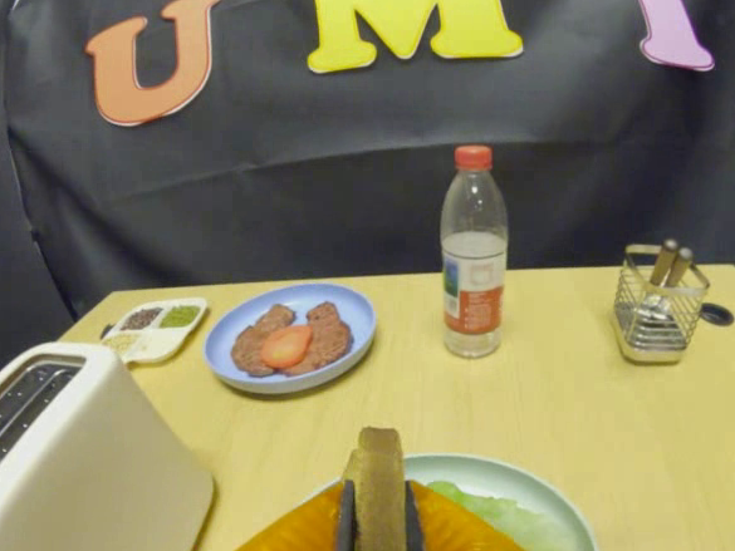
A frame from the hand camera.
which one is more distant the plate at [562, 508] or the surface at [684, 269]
The surface at [684, 269].
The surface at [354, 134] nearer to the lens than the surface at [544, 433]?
No.
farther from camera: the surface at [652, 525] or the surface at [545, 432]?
The surface at [545, 432].
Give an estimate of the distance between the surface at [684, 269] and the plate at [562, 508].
9.6in.
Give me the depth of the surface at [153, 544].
6.7in.
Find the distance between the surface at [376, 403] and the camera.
14.4in.
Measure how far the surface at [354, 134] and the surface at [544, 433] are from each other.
22.6in.
